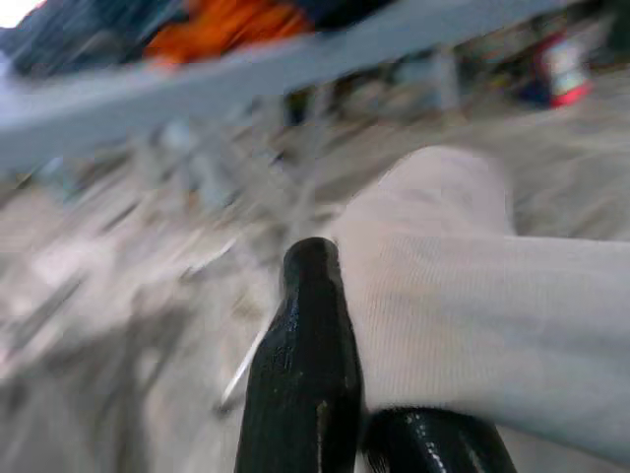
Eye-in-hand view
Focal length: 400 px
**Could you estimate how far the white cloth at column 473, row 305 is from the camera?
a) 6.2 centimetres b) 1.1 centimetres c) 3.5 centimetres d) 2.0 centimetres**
a

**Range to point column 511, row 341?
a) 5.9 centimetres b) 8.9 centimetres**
a

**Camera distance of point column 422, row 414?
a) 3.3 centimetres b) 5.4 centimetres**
b

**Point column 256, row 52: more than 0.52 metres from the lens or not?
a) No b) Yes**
a

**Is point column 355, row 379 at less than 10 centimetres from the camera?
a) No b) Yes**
b

